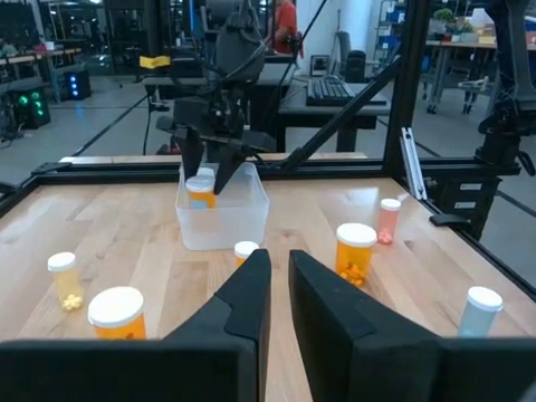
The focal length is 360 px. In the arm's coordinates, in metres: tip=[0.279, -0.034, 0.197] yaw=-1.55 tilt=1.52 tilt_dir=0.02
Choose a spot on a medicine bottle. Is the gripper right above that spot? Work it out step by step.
Medicine bottle: pixel (202, 193)
Spot straight below the gripper: below the picture
Offset right in the picture ≈ -0.076 m
Offset up in the picture ≈ 0.394 m
Picture right, in the arm's axes = (cos(yaw), sin(yaw)) = (cos(-1.55), sin(-1.55)) = (0.021, -1.000)
Picture up, in the arm's axes = (-sin(yaw), cos(yaw)) = (1.000, 0.021)
Move = offset right × picture right + offset up × picture up = -0.076 × (0.021, -1.000) + 0.394 × (1.000, 0.021) = (0.392, 0.084) m
Target = tip + move = (0.279, -0.034) + (0.392, 0.084) = (0.671, 0.050) m
Length of the move = √(0.392² + 0.084²) = 0.401 m
Lined up (within 0.02 m)? 0.401 ≥ 0.02, so no
